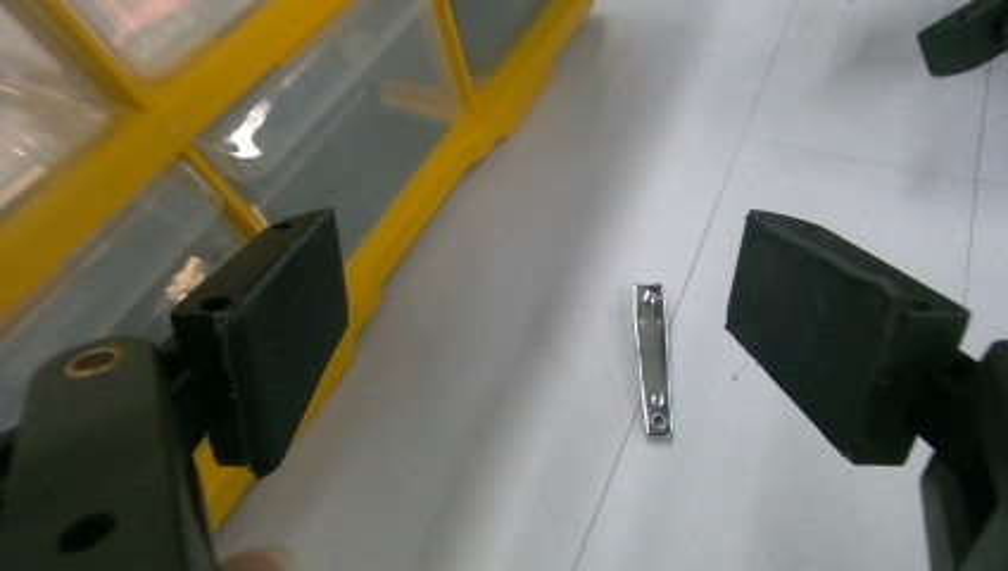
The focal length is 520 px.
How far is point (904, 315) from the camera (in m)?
0.07
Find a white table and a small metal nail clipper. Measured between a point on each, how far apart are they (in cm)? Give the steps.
White table: at (500, 474), depth: about 18.1 cm
Small metal nail clipper: at (652, 358), depth: about 19.0 cm
Gap across the image: about 6.8 cm
Depth gap = 19.0 - 18.1 = 0.9 cm
Distance = sqrt(gap across the image^2 + depth gap^2) = sqrt(6.8^2 + 0.9^2) = 6.9 cm
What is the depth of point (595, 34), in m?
0.32
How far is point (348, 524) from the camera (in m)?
0.18
